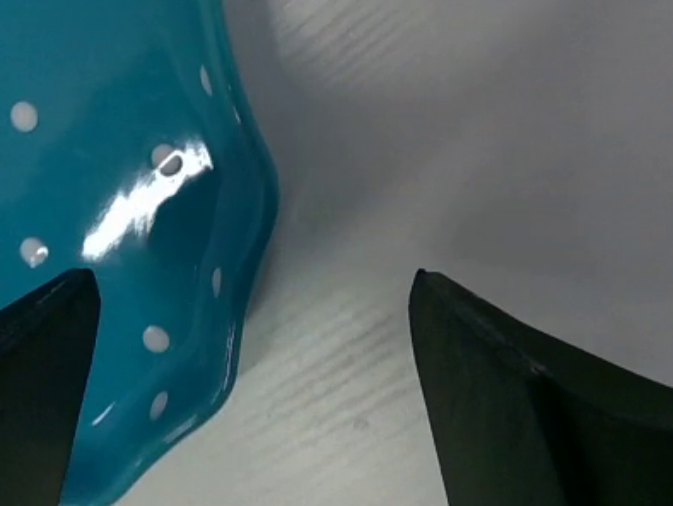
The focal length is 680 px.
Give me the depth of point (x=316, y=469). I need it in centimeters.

About 18.7 cm

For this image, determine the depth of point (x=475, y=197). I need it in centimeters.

About 15.8 cm

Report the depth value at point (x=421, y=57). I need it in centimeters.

About 14.9 cm

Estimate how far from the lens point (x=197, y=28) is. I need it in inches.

About 5.8 in

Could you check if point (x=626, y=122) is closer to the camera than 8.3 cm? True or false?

False

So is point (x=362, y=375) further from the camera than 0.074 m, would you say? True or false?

True

